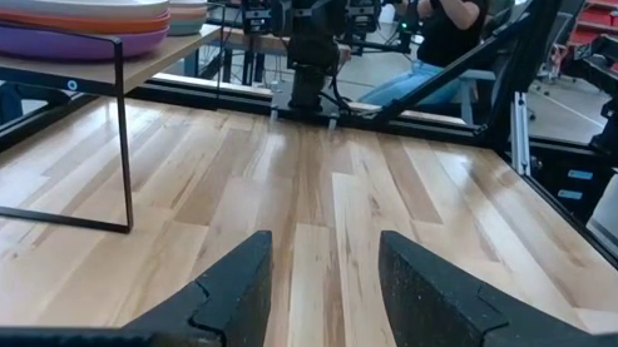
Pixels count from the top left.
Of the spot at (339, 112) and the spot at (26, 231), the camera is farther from the spot at (339, 112).
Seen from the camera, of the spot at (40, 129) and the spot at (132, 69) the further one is the spot at (40, 129).
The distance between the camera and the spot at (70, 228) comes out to 37.4cm.
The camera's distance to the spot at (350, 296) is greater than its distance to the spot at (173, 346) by 31.5cm.
